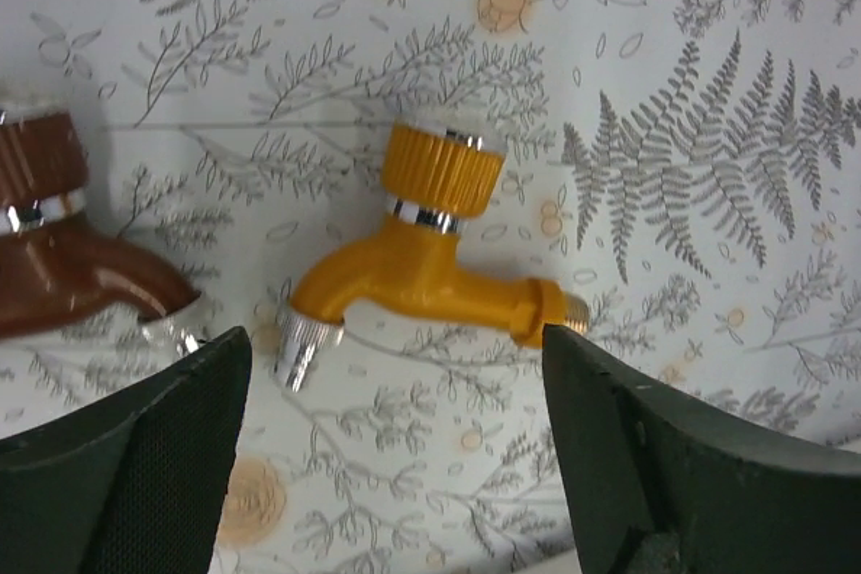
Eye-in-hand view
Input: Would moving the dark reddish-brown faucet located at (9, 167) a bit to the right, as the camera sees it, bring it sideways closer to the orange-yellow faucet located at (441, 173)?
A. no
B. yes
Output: B
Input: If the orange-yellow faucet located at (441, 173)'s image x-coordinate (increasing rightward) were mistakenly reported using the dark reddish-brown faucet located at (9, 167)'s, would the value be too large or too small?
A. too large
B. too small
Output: B
